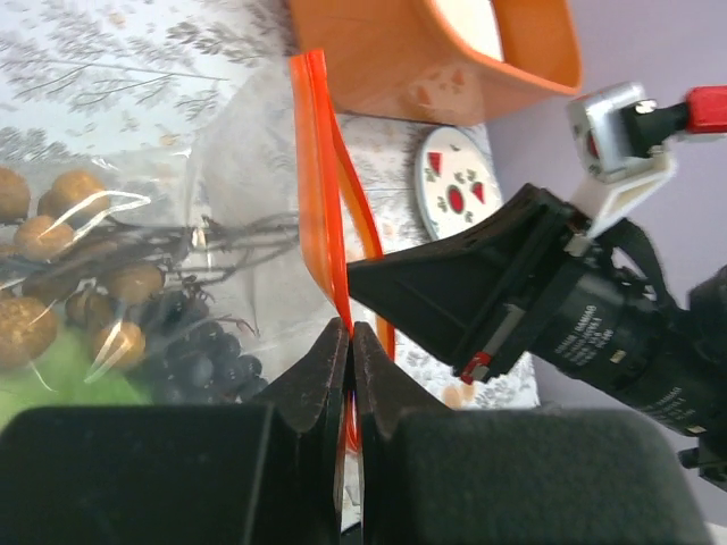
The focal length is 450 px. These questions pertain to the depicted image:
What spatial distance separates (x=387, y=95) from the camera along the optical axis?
17.58 inches

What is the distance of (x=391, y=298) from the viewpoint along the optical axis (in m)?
0.245

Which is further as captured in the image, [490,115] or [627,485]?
[490,115]

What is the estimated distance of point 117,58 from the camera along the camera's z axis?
32.9cm

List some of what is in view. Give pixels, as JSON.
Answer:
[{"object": "zip-top bag", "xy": [239, 193]}]

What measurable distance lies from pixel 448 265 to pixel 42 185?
0.837ft

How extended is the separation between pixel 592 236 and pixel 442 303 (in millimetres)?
78

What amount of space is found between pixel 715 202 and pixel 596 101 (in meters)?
0.517

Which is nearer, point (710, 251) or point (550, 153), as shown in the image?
point (710, 251)

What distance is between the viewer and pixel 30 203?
26.8cm

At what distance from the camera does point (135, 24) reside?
0.344m

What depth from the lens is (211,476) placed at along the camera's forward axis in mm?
30

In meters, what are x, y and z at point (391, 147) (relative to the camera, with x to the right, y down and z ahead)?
(0.045, -0.158, 0.544)

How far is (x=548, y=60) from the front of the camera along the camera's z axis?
0.603 m

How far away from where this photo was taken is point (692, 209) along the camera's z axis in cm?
58.6

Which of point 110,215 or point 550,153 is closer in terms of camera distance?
point 110,215

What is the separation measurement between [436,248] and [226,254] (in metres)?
0.166

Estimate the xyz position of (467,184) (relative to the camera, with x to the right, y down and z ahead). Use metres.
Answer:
(0.162, -0.132, 0.639)
